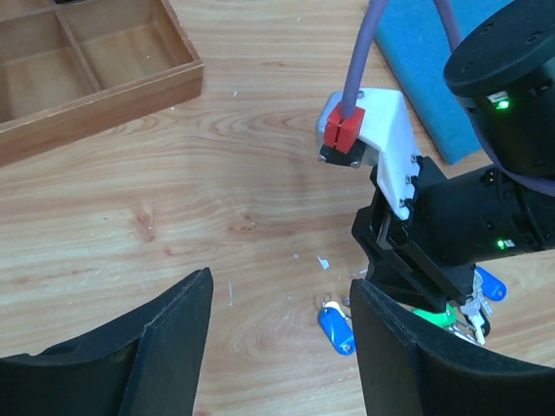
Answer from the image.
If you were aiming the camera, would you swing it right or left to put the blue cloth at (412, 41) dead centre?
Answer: right
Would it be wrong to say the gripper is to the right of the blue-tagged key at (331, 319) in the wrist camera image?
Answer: yes
